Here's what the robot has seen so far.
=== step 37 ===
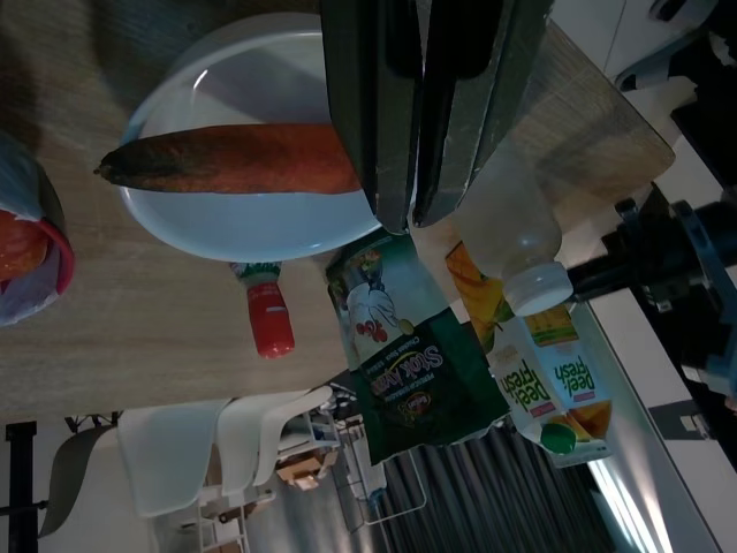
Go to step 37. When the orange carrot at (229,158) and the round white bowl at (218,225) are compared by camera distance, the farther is the round white bowl.
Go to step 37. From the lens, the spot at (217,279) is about 40.0 cm away.
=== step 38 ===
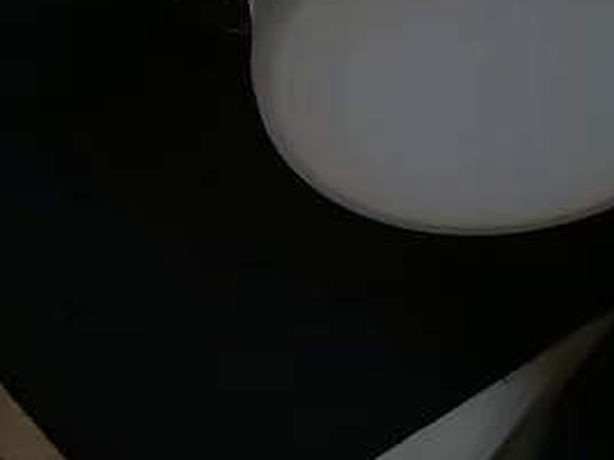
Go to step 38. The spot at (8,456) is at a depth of 82.3 cm.
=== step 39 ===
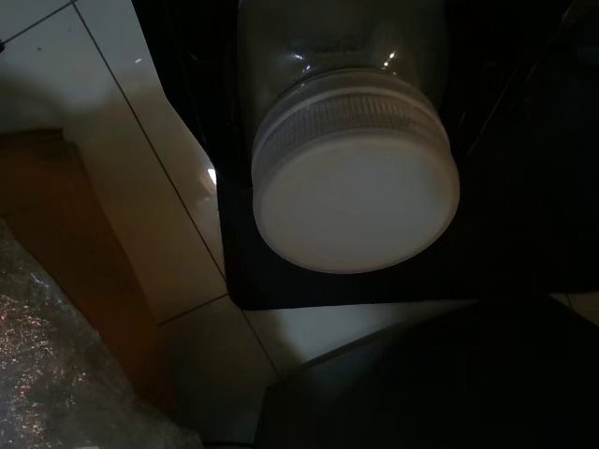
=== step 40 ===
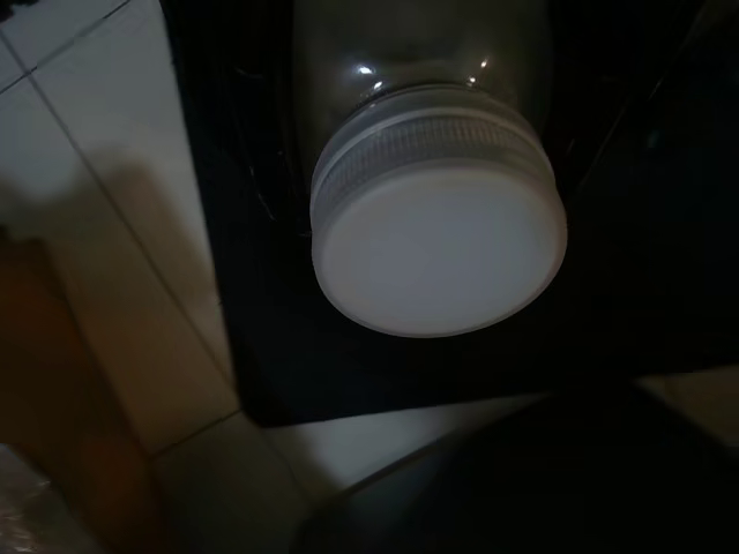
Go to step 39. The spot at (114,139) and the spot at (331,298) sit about 48.5 cm from each other.
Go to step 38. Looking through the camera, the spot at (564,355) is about 72.0 cm away.
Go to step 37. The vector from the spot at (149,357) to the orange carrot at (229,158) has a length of 39.0 cm.
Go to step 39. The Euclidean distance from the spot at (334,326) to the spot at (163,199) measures 39.6 cm.
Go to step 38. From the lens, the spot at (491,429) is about 74.8 cm away.
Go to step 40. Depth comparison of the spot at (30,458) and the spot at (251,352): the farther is the spot at (251,352).
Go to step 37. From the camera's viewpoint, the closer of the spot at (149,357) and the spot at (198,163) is the spot at (198,163).
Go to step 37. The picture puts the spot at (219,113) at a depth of 22.3 cm.
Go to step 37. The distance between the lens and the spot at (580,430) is 40.5 cm.
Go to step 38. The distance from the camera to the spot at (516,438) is 74.5 cm.
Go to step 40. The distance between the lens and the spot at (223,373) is 68.2 cm.
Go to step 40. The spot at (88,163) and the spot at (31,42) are 18.1 cm apart.
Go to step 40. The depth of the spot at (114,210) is 65.7 cm.
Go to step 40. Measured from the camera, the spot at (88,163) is 65.1 cm away.
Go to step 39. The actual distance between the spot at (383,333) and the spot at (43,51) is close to 78.7 cm.
